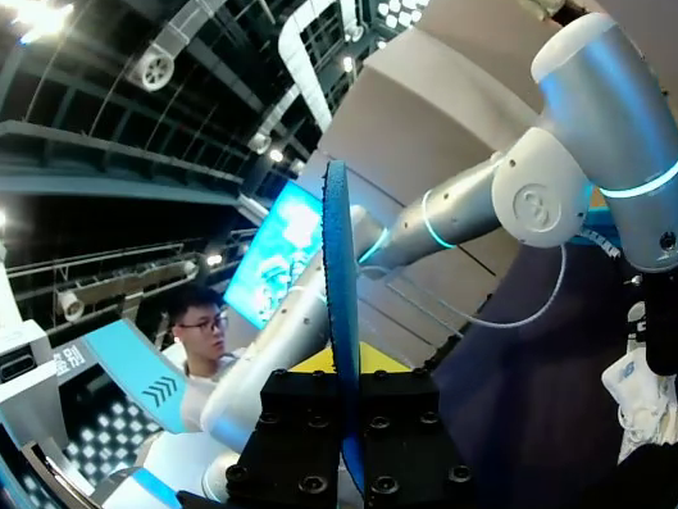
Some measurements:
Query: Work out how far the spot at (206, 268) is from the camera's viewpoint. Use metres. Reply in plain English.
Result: In this image, the depth of the spot at (206, 268) is roughly 8.780 metres.
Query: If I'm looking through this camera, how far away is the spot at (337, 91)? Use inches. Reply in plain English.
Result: The spot at (337, 91) sits 316.0 inches from the camera.
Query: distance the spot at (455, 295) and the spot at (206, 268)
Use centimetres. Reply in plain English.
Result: The 3D distance between the spot at (455, 295) and the spot at (206, 268) comes to 882.3 centimetres.
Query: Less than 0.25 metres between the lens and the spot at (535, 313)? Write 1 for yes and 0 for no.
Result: 0
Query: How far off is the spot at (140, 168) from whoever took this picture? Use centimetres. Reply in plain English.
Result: The depth of the spot at (140, 168) is 530.4 centimetres.
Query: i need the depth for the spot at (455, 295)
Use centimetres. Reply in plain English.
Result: Relative to the camera, the spot at (455, 295) sits at a depth of 195.9 centimetres.
